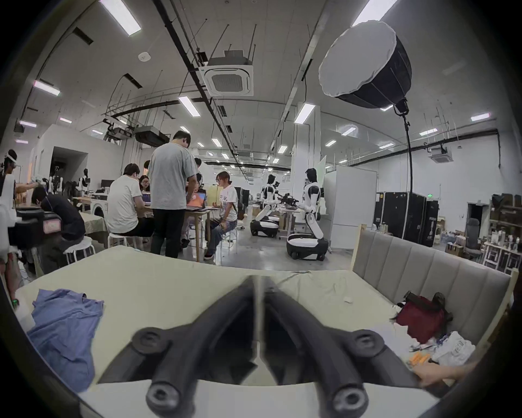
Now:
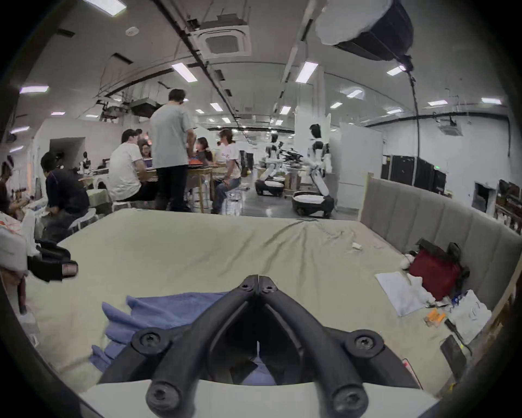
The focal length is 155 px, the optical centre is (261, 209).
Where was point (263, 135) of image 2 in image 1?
[259, 172]
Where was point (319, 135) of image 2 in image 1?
[315, 180]
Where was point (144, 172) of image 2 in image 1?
[142, 208]
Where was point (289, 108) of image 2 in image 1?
[285, 147]
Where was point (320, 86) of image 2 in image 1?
[316, 126]
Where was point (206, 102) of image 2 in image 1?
[207, 136]
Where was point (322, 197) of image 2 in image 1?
[316, 241]
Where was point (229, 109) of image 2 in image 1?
[228, 145]
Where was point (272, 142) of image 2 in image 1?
[269, 183]
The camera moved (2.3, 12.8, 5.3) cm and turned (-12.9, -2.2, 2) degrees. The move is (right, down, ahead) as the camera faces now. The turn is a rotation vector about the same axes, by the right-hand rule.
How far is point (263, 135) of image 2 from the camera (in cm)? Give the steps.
Match in image 1: (259, 172)
Lens distortion: small
Corrected for the turn = (259, 172) rotated by (12.9, 2.2, -2) degrees = (263, 132)
Shift in y = 132 - 135 = -3 px, too small to triangulate
Estimated depth ≈ 728.1 cm
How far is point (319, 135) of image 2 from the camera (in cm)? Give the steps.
Match in image 1: (315, 180)
Lens distortion: too large to triangulate
Estimated depth ≈ 224.3 cm
